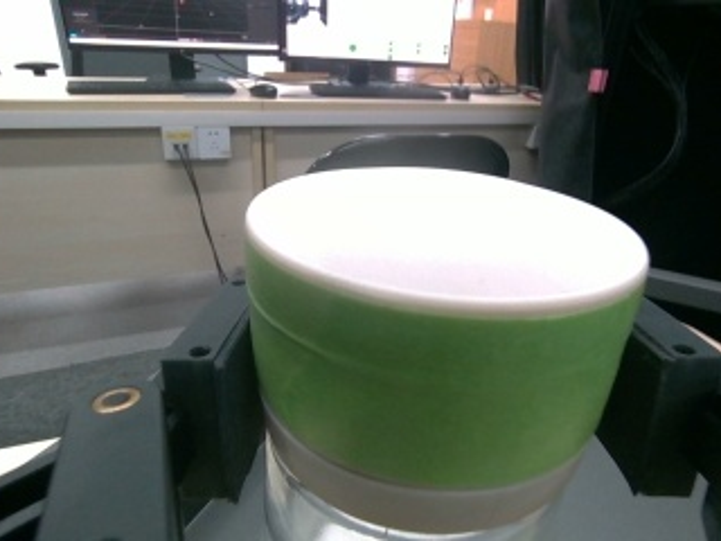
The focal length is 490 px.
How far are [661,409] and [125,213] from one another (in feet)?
4.89

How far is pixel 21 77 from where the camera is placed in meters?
1.54

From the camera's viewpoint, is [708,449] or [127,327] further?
[127,327]

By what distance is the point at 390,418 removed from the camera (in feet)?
0.20

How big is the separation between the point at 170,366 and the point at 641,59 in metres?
1.55

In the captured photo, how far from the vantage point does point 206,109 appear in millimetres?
1346

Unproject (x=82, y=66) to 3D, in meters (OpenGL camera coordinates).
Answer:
(-0.891, 0.653, -1.580)

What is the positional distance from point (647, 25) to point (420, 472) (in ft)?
5.10

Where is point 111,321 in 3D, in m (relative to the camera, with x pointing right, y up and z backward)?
(-0.758, -0.155, -1.504)

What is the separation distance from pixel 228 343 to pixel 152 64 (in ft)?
6.17

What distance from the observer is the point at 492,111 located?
158.4 cm

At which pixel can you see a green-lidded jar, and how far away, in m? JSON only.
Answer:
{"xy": [447, 339], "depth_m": 0.057}

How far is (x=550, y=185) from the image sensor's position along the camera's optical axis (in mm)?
1413

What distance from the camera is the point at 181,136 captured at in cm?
134.7

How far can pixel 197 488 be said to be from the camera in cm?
7.8

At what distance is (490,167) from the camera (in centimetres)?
100.9

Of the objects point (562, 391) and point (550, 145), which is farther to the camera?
point (550, 145)
